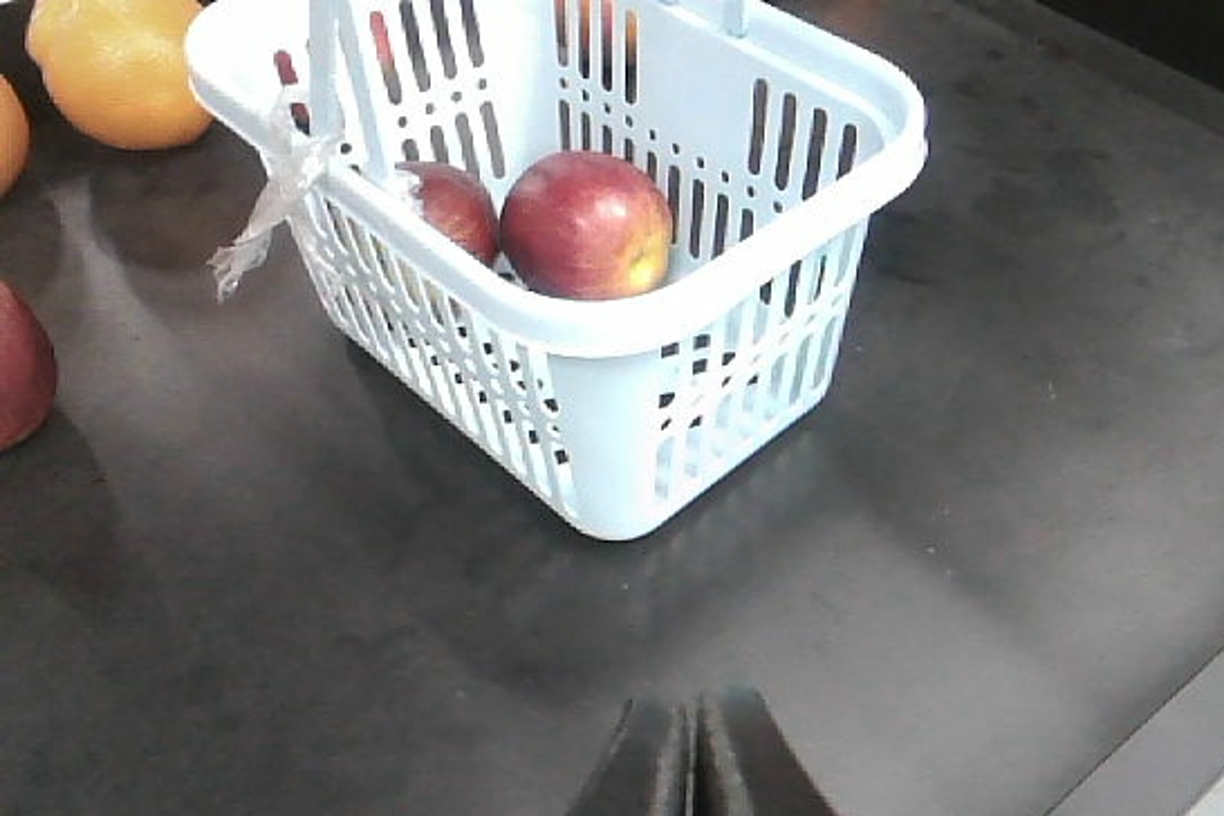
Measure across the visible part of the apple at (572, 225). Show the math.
Actual size ~ 8.0 cm
Edges: (501, 225), (671, 225)
Size in pixels = 671 - 501 = 170 px
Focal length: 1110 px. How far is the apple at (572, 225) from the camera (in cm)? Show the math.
Distance = focal length * actual size / size in pixels = 1110 * 8.0 / 170 = 52.2 cm
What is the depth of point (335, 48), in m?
0.35
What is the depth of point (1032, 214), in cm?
61.3
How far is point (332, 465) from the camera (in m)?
0.49
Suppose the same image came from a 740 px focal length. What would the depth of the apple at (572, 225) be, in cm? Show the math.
Distance = focal length * actual size / size in pixels = 740 * 8.0 / 170 = 34.8 cm
